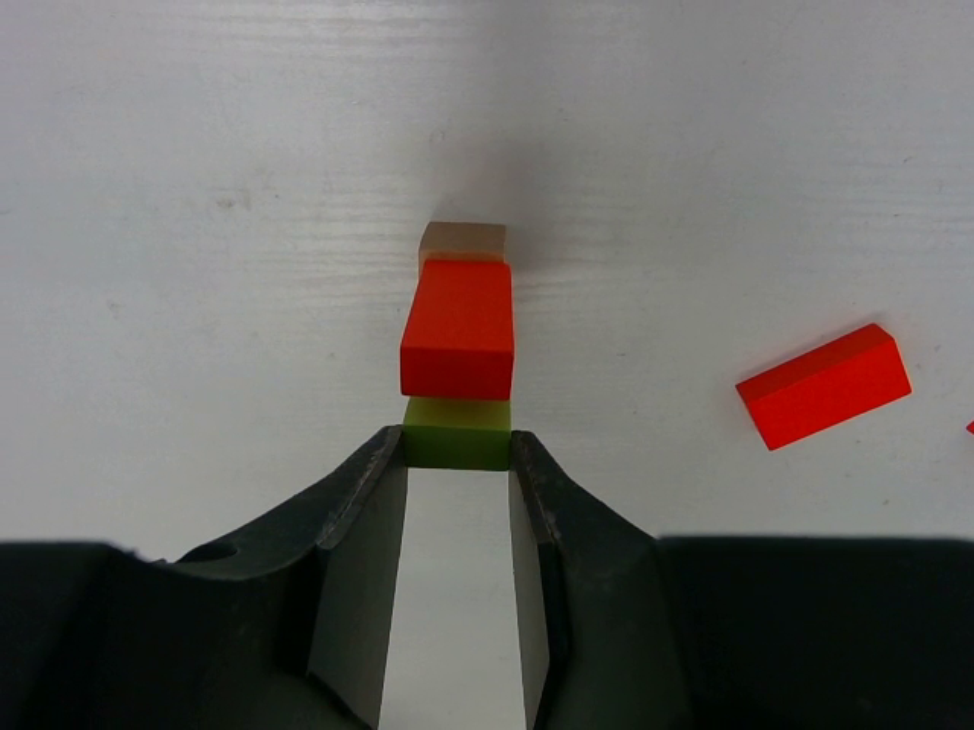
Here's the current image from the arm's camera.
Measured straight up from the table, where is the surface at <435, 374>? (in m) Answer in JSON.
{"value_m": 0.074}
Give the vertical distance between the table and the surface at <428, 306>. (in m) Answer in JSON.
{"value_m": 0.055}
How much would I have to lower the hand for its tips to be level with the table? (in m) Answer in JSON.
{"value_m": 0.064}
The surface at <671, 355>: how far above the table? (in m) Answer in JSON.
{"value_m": 0.000}
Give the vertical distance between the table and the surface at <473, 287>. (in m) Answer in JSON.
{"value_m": 0.044}
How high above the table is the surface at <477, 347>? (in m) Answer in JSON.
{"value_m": 0.073}
